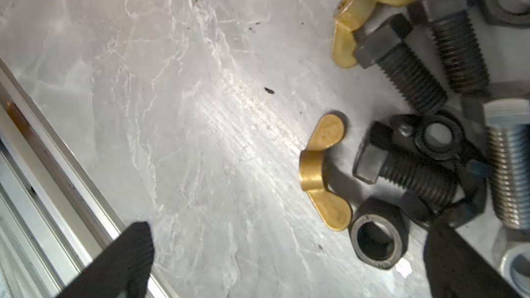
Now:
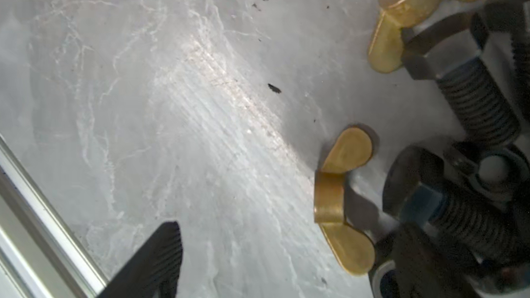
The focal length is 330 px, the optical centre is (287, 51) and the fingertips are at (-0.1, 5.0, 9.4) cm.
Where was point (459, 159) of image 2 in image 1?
[402, 126]
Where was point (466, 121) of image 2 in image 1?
[405, 95]
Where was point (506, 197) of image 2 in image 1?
[448, 155]
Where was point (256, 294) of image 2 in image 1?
[268, 264]
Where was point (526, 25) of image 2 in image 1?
[428, 16]
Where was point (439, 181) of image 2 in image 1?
[387, 144]
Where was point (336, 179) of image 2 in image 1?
[316, 154]
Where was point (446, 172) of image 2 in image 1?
[394, 138]
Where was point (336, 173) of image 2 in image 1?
[317, 150]
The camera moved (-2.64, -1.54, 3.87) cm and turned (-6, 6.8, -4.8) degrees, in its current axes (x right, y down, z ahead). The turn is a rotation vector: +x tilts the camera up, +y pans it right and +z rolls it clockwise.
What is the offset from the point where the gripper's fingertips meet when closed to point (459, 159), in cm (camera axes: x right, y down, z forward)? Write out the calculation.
In image 1: (402, 126)
Lens distortion: small
Without the rotation = (402, 126) rotated by (6, -6.8, 4.8) degrees = (353, 96)
Parallax in x = 353 − 459 = -106 px
Pixels from centre = 353 − 287 = 66 px
Depth = (focal length × move right − pixels from centre × move ahead) ÷ parallax = (330 × (-2.64) − 66 × 3.87) ÷ (-106) = (-871.2 − 255.42) ÷ (-106) = -1126.62 ÷ (-106) = 10.6 cm
Right of the camera ≈ 5.5 cm
Down from the camera ≈ 3.3 cm
From the fingertips = (right, down, depth) − fingertips = (5.5, 3.3, 10.6) − (-0.1, 5.0, 9.4) = (5.6, -1.7, 1.2) cm
Between the fingers? no
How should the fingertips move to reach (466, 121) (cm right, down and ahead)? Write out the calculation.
In image 1: (405, 95)
Lens distortion: small
Without the rotation = (405, 95) rotated by (6, -6.8, 4.8) degrees = (359, 67)
Parallax in x = 359 − 466 = -107 px
Pixels from centre = 359 − 287 = 72 px
Depth = (focal length × move right − pixels from centre × move ahead) ÷ parallax = (330 × (-2.64) − 72 × 3.87) ÷ (-107) = (-871.2 − 278.64) ÷ (-107) = -1149.84 ÷ (-107) = 10.7 cm
Right of the camera ≈ 5.8 cm
Down from the camera ≈ 2.1 cm
From the fingertips = (right, down, depth) − fingertips = (5.8, 2.1, 10.7) − (-0.1, 5.0, 9.4) = (5.9, -2.9, 1.3) cm
Between the fingers? no
